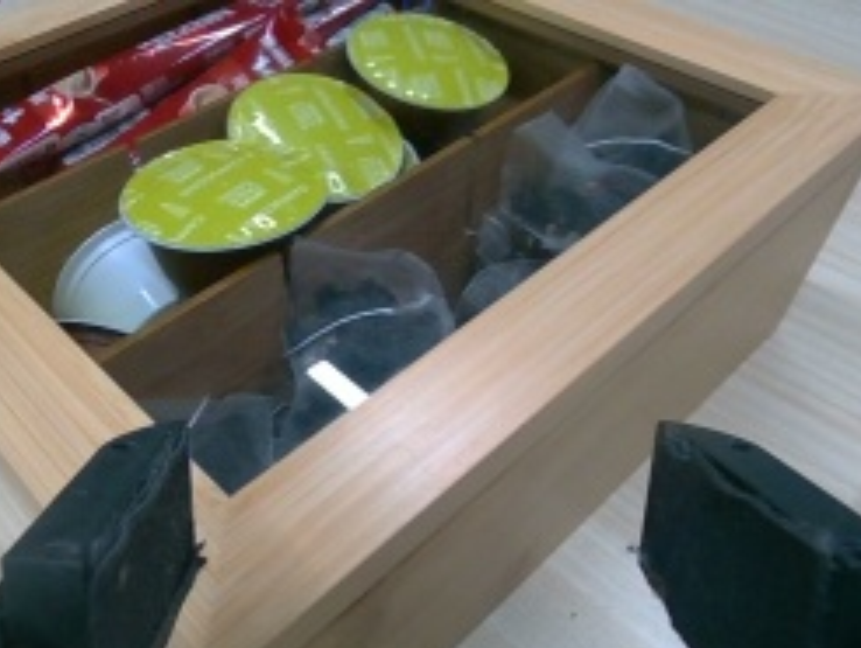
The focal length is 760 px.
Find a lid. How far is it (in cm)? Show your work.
Position in the image: (418, 54)
Edges: (352, 40), (504, 83)
Span in pixels = sqrt((504 - 352)**2 + (83 - 40)**2) = 158 px
Actual span ~ 5.0 cm
Depth = focal length * actual span / span in pixels = 760 * 5.0 / 158 = 24.1 cm
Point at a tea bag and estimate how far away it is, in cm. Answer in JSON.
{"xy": [372, 313], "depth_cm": 18.9}
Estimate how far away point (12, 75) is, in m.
0.24
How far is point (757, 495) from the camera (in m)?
0.08
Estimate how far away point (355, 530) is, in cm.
12.1
